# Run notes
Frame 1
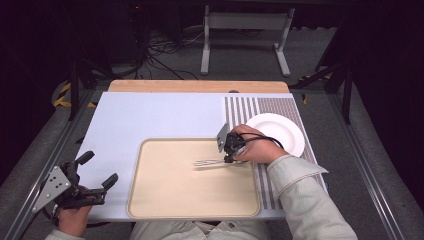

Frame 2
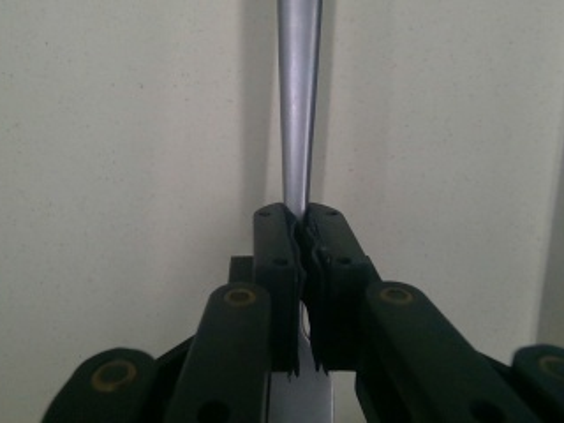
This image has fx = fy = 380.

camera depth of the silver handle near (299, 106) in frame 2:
9.4 cm
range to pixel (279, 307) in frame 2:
7.4 cm
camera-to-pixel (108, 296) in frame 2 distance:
12.4 cm
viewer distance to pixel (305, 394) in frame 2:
9.2 cm
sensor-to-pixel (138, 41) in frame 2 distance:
12.1 cm
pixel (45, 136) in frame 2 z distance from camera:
12.0 cm
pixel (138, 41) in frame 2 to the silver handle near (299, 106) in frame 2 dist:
6.5 cm
